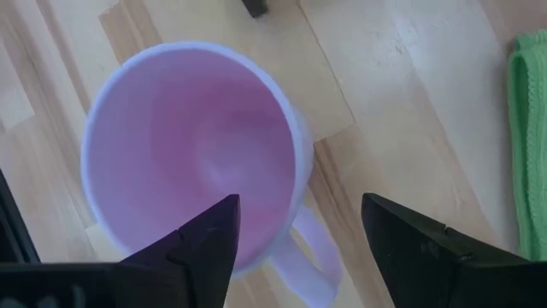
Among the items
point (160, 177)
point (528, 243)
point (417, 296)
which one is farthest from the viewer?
point (528, 243)

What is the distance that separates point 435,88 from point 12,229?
341 mm

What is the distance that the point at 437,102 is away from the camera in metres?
0.17

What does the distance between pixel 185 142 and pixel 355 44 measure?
0.392ft

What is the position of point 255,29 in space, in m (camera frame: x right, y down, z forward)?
(-0.012, -0.083, 0.182)

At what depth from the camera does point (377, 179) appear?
0.17 metres

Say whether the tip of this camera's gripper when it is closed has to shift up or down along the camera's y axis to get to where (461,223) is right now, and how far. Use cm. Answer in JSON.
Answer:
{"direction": "down", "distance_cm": 2.3}

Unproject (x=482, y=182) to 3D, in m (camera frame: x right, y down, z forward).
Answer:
(0.124, 0.016, 0.164)

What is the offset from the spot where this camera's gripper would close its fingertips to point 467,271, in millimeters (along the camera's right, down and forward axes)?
(28, 5, -54)

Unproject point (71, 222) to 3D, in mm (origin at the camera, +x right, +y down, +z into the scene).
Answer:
(-164, 55, 222)

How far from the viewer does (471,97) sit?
0.529 ft

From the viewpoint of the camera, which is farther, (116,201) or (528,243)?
(528,243)

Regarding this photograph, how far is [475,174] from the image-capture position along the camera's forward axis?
164mm

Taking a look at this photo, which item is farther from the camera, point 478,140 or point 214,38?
point 214,38

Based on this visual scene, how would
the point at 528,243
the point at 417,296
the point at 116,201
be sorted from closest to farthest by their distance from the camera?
the point at 417,296
the point at 116,201
the point at 528,243

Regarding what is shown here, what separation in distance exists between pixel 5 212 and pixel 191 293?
0.890 ft

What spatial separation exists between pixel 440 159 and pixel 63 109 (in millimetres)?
273

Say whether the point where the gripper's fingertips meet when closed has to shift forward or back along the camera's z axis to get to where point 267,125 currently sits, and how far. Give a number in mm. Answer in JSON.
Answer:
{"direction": "forward", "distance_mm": 65}

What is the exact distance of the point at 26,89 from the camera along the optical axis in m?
0.22

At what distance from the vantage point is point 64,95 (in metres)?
0.21

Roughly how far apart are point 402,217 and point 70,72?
0.25 m

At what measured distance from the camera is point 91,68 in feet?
0.68

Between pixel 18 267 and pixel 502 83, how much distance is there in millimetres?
211

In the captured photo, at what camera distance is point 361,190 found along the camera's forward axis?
0.18m

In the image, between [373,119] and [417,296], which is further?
[373,119]

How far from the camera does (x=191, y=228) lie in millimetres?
75

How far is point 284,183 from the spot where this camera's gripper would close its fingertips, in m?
0.07
